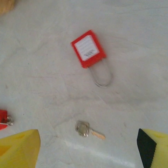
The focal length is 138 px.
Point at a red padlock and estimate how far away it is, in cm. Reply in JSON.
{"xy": [89, 49], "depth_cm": 20.1}
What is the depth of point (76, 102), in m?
0.237
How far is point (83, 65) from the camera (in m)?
0.208
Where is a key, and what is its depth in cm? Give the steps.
Location: (89, 130)
Endpoints: (75, 125), (104, 139)
Span in pixels = sqrt((104 - 75)^2 + (139 - 125)^2) = 32 px
Real span: about 5.3 cm
Depth = focal length * real span / span in pixels = 138 * 5.3 / 32 = 22.9 cm
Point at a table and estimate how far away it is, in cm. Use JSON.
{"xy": [158, 70], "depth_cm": 19.0}
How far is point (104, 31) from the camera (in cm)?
21.2
